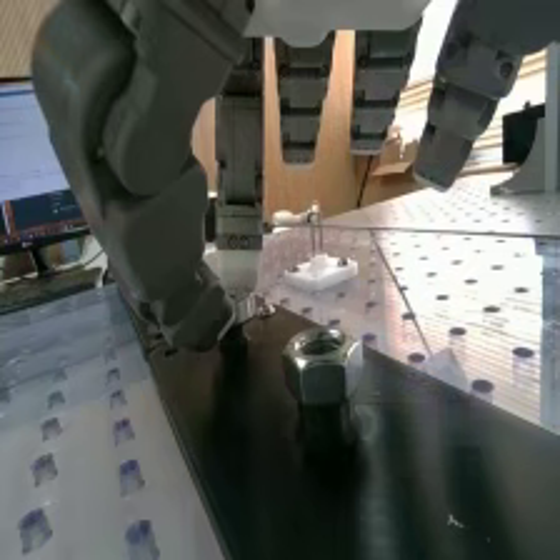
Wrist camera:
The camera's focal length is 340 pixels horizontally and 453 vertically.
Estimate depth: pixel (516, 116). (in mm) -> 2177
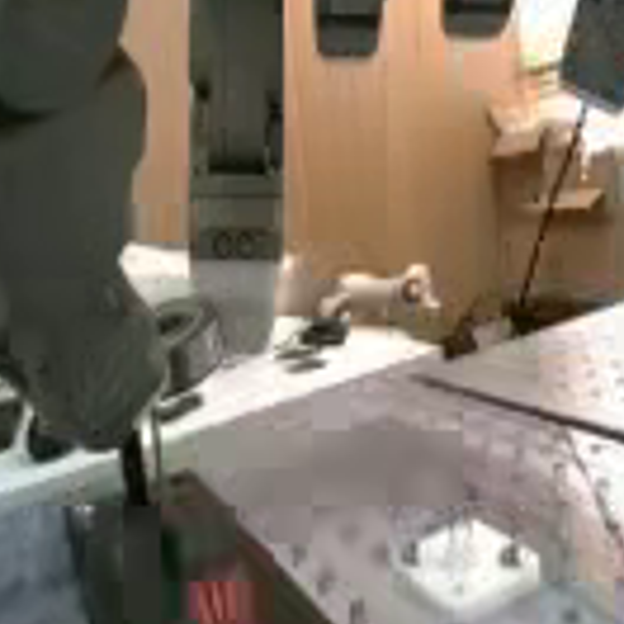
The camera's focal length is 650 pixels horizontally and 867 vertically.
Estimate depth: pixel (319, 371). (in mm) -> 855
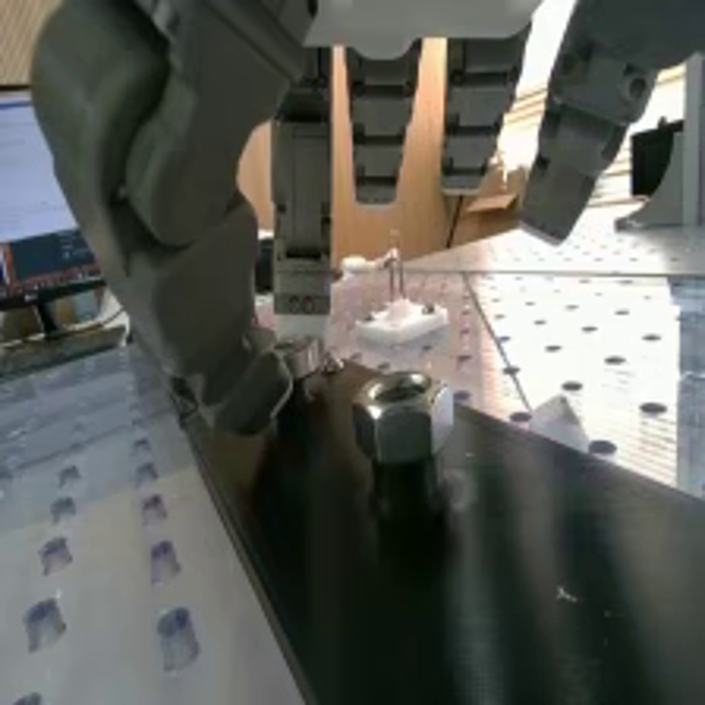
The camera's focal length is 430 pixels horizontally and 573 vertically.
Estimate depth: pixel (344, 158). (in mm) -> 2953
